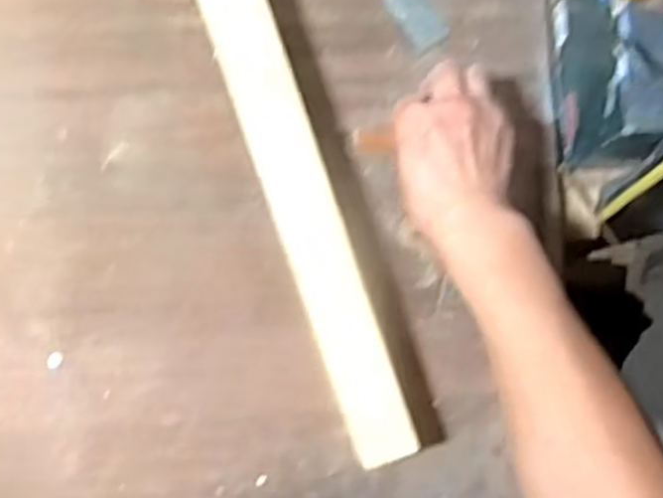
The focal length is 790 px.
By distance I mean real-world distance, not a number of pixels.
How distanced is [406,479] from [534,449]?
0.609 ft

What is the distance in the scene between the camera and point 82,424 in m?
0.57

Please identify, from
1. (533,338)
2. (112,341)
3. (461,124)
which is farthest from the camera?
(112,341)

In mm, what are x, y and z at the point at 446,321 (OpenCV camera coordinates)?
(88, 57, 610)

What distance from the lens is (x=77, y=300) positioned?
0.58 metres

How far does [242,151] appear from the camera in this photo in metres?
0.61

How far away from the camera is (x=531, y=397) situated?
1.441 ft

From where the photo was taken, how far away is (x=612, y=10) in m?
0.54

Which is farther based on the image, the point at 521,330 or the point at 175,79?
the point at 175,79

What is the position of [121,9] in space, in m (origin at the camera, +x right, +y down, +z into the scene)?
(-0.159, -0.177, 0.619)

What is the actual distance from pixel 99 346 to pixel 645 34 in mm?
438

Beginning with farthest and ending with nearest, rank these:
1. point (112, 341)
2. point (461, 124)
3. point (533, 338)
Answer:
1. point (112, 341)
2. point (461, 124)
3. point (533, 338)

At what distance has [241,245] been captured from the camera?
60.7 centimetres

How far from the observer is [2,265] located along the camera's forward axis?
0.58 meters

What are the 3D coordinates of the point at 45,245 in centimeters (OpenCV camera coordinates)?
(-21.3, -0.2, 58.6)

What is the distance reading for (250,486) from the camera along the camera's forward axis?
582 mm

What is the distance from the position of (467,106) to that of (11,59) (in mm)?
338

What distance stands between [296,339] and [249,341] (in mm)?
36

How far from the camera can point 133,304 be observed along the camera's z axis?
59.2 cm

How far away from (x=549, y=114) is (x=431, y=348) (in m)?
0.21

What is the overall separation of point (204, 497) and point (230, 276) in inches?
6.65

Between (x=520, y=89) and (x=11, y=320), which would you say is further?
(x=520, y=89)
